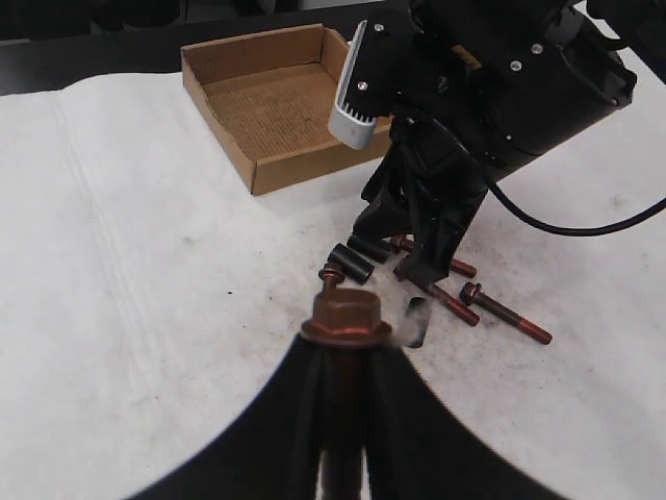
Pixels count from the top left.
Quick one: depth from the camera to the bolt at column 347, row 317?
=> 11.1cm
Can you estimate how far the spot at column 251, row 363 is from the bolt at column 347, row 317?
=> 24.7cm
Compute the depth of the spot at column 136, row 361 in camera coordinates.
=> 32.6cm
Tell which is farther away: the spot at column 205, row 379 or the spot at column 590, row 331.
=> The spot at column 590, row 331
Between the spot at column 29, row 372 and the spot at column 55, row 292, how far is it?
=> 5.5cm
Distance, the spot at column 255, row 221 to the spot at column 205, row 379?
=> 13.2cm
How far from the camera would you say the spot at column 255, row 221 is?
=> 41.1cm
